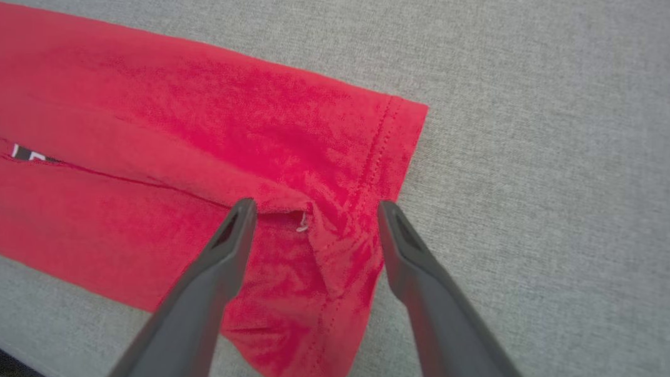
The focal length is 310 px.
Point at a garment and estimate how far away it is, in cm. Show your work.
Location: (230, 137)
Edge pixels: (96, 293), (169, 37)
Apparent size = √((169 - 96)² + (293 - 37)²) = 266 px
Actual size ≈ 14.2 cm
Distance = focal length × actual size / apparent size = 310 × 14.2 / 266 = 16.5 cm
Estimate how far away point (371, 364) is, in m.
0.133
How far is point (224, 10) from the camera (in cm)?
19.0
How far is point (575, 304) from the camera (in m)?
0.127
